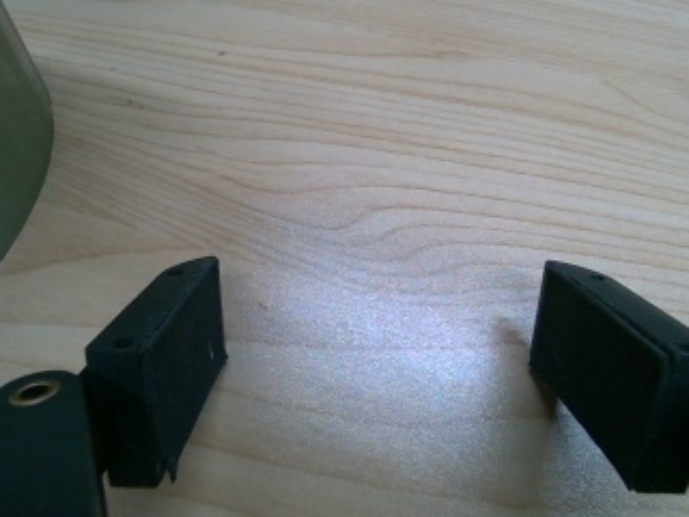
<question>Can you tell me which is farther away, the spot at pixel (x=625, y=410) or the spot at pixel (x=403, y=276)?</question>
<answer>spot at pixel (x=403, y=276)</answer>
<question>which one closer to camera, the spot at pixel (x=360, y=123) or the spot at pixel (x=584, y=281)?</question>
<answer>spot at pixel (x=584, y=281)</answer>
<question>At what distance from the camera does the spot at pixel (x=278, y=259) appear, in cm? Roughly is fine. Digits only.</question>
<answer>12</answer>
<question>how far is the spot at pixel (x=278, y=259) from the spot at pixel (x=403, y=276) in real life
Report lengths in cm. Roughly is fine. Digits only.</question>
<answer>3</answer>
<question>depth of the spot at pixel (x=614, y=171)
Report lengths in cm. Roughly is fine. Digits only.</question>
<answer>13</answer>
